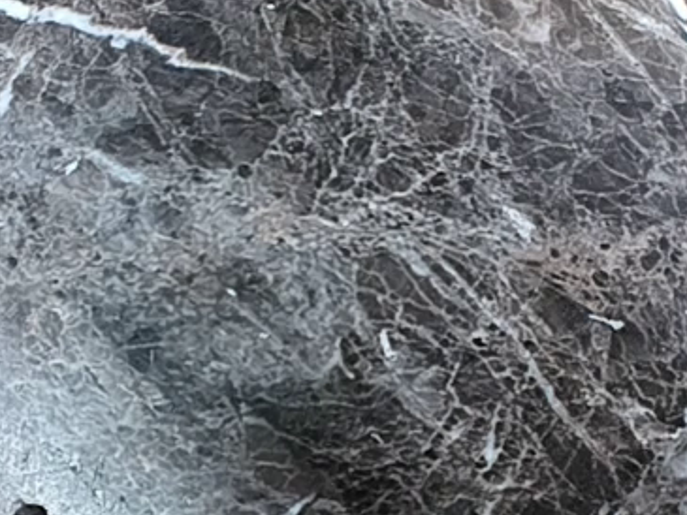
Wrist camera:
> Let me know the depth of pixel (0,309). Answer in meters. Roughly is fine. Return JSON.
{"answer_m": 0.14}
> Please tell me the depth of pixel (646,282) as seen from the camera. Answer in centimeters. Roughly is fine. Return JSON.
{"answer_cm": 14}
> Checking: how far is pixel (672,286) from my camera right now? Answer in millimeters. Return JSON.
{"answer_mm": 138}
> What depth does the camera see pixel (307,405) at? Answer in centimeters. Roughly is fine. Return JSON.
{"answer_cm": 13}
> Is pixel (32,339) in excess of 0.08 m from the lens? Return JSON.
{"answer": true}
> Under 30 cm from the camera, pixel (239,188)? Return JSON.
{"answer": true}
